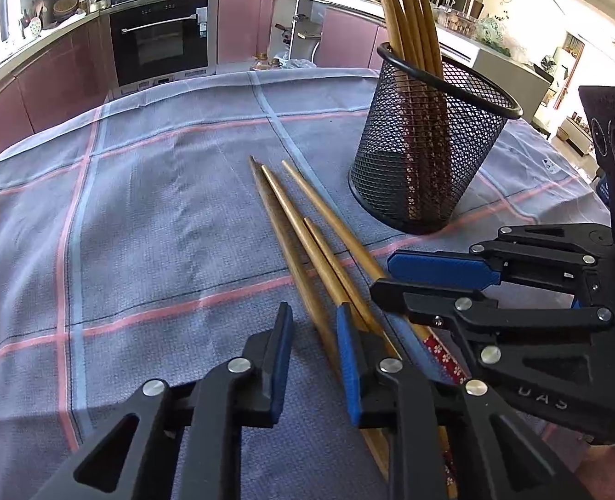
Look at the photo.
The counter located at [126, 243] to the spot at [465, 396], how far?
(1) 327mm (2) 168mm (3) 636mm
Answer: 2
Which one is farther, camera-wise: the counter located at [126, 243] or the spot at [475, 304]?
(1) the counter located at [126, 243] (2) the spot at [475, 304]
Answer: 1
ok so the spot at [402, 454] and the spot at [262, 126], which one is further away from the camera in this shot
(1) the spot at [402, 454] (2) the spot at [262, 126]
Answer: 2
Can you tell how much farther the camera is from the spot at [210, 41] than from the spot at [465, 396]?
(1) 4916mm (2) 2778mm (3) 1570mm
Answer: 3
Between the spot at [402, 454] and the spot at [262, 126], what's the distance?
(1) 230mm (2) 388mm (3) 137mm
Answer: 1
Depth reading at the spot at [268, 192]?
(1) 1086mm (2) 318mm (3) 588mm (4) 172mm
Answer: 4
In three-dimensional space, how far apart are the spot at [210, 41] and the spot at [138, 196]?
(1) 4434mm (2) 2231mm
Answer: 2
